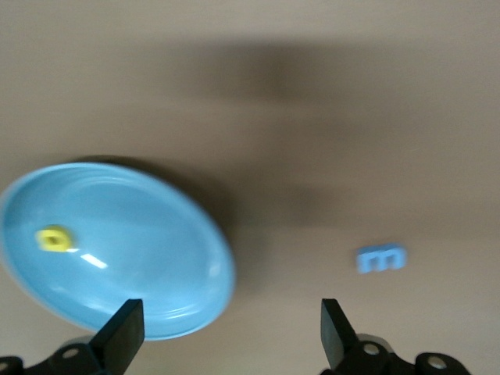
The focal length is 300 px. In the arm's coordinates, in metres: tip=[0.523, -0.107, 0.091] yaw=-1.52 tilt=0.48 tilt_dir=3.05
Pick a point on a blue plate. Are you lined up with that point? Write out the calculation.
Blue plate: pixel (98, 234)
Where the gripper would land: (247, 203)
Gap right in the image ~ -0.133 m
Gap up in the image ~ -0.032 m
Image right, in the arm's axes = (cos(yaw), sin(yaw)) = (cos(-1.52), sin(-1.52)) = (0.051, -0.999)
Image up, in the arm's axes = (-sin(yaw), cos(yaw)) = (0.999, 0.051)
Move = gap right * image right + gap up * image up = -0.133 * (0.051, -0.999) + (-0.032) * (0.999, 0.051) = (-0.039, 0.131) m
Target = tip + move = (0.523, -0.107) + (-0.039, 0.131) = (0.484, 0.024) m
Length of the move = sqrt((-0.039)**2 + 0.131**2) = 0.137 m
Lined up (within 0.02 m)? 0.137 >= 0.02, so no
